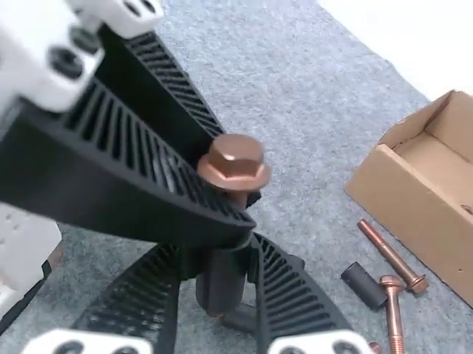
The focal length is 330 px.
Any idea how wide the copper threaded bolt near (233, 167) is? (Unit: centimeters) roughly 2.0 centimeters
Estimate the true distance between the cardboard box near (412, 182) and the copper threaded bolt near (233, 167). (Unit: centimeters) roughly 23.0 centimeters
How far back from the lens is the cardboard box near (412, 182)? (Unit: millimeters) roughly 275 millimeters
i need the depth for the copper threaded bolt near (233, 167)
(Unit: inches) roughly 3.7 inches
